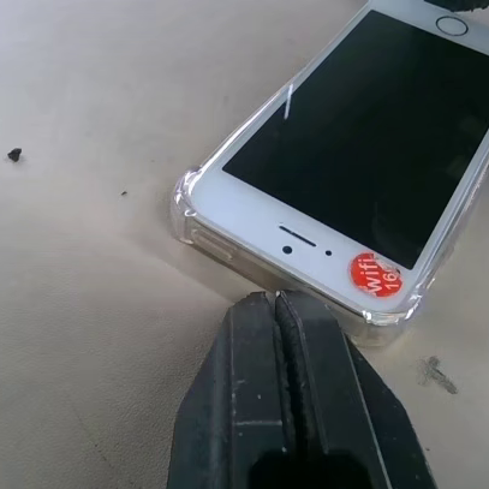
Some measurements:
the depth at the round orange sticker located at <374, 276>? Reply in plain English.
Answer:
The round orange sticker located at <374, 276> sits 10.2cm from the camera.
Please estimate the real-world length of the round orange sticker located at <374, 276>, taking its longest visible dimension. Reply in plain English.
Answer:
At its longest, the round orange sticker located at <374, 276> measures roughly 1.1cm.
